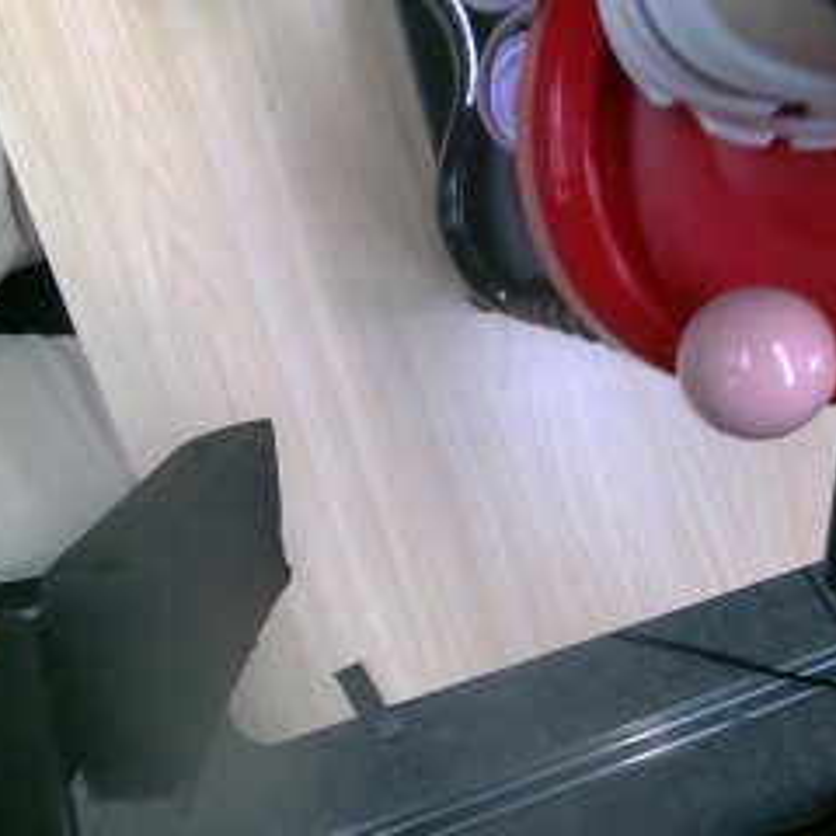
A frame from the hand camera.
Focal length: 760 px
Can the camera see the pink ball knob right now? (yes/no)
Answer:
Yes.
